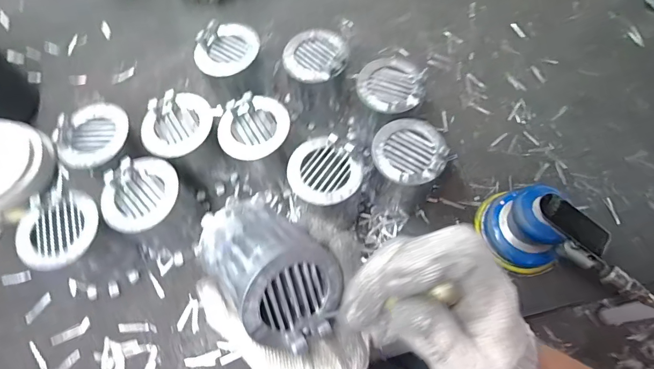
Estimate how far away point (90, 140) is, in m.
0.475
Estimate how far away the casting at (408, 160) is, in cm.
50.9
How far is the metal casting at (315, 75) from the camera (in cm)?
57.8
